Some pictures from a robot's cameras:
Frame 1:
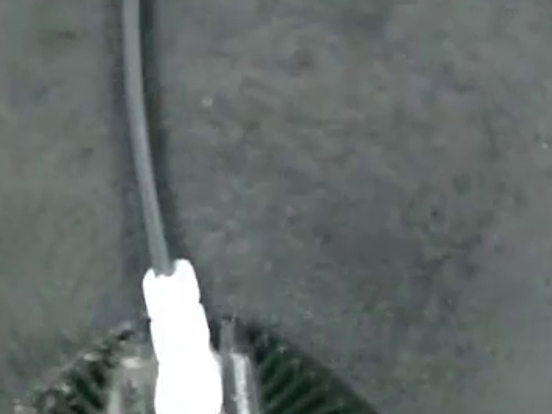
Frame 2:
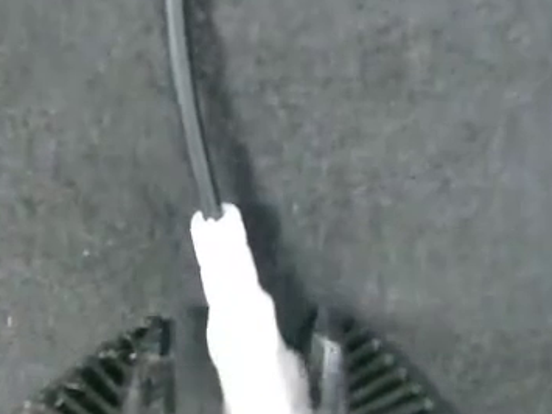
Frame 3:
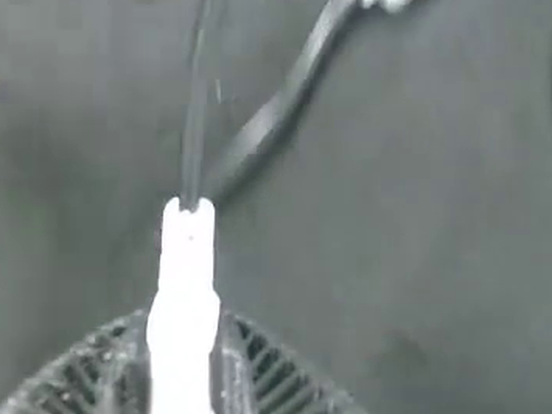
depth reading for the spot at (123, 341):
11.7 cm
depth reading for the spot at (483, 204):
23.8 cm
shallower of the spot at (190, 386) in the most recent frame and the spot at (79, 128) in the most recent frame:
the spot at (190, 386) in the most recent frame
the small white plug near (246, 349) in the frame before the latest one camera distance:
11.1 cm
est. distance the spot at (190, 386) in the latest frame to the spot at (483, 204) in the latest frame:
14.8 cm
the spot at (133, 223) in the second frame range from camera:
11.7 cm
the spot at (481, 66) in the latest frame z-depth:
24.8 cm
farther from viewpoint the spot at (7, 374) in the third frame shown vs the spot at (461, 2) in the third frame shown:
the spot at (461, 2) in the third frame shown
